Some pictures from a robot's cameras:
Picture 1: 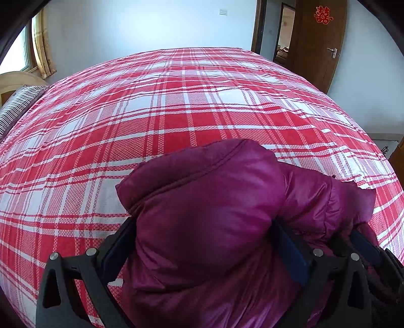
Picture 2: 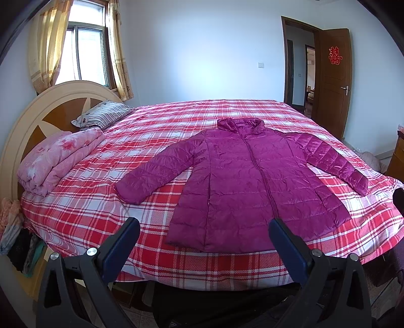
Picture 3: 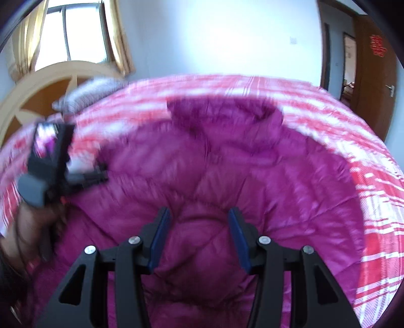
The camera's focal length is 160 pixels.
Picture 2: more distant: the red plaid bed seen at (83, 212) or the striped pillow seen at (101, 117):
The striped pillow.
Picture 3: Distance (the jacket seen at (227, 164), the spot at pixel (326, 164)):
142mm.
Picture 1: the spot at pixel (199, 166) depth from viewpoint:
92mm.
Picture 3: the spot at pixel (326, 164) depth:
155mm.
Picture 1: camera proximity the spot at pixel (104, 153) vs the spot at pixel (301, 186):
The spot at pixel (301, 186).
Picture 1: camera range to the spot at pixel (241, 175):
90mm.
